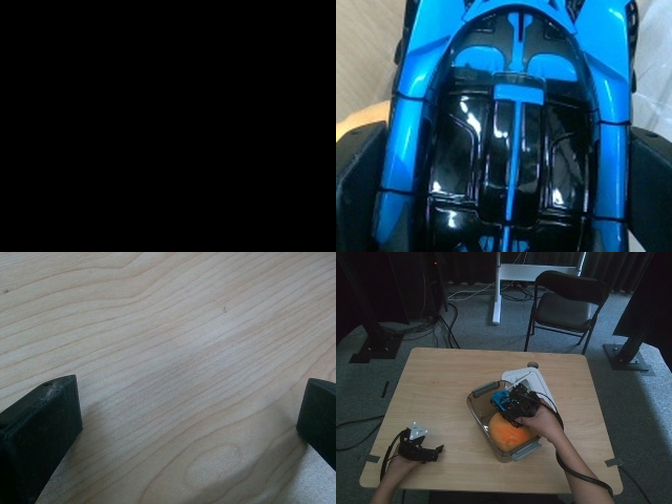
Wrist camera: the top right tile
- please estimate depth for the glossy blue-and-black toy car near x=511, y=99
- Maybe 85 millimetres.
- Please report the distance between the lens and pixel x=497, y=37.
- Maybe 90 millimetres.
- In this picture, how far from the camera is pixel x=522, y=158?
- About 83 millimetres from the camera.
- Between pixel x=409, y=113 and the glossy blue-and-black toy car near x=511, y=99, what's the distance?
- Somewhere around 26 millimetres.
